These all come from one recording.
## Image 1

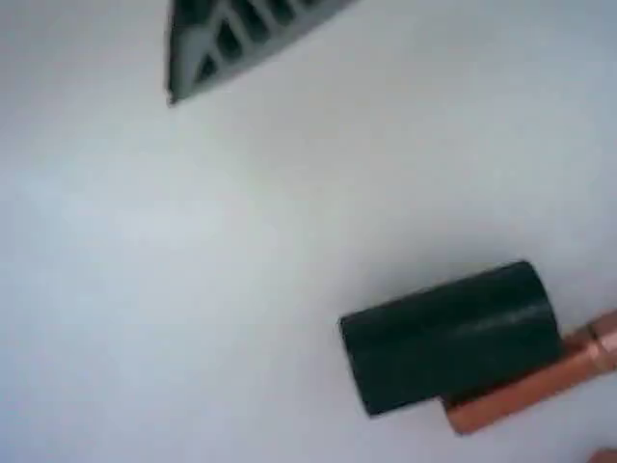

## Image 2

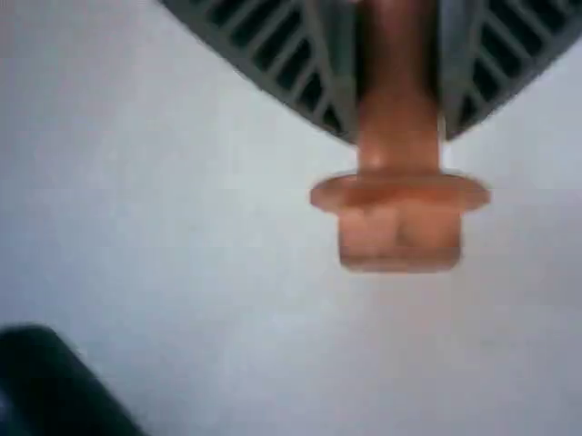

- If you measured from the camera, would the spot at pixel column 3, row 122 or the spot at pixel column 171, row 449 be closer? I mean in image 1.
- The spot at pixel column 171, row 449.
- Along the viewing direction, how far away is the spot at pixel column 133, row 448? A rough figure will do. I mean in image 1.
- Approximately 145mm.
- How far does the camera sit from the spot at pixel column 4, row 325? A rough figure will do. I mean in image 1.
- Approximately 158mm.
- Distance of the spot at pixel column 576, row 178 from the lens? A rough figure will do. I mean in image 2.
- Approximately 141mm.
